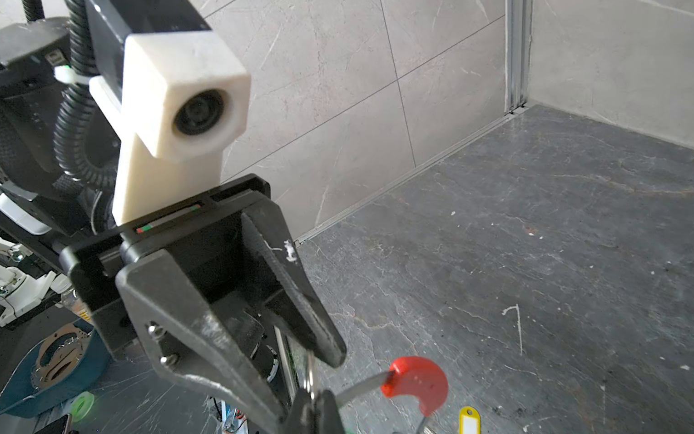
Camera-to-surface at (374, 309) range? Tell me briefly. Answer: Estimated at 51.7 cm.
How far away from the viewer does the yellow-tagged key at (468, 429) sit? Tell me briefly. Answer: 36.5 cm from the camera.
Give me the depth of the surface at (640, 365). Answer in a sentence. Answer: Its depth is about 36.6 cm.
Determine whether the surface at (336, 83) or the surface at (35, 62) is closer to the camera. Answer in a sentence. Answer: Pretty sure it's the surface at (35, 62).
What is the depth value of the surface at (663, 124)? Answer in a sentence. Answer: I'd estimate 58.0 cm.
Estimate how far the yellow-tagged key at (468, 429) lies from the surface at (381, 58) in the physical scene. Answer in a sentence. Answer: That's roughly 61.8 cm.
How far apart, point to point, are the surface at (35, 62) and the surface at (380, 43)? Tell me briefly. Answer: About 60.9 cm.
